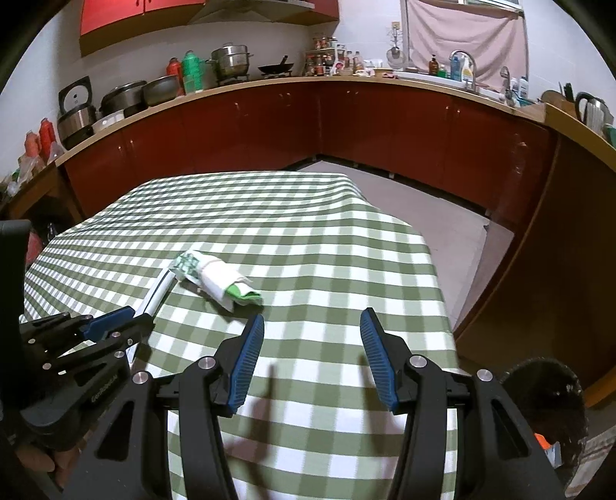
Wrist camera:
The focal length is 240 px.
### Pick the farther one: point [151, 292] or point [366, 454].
point [151, 292]

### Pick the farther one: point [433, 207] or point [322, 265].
point [433, 207]

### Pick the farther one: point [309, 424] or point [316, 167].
point [316, 167]

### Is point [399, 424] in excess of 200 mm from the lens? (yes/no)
no

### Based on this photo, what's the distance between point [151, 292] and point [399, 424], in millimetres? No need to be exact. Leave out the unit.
220

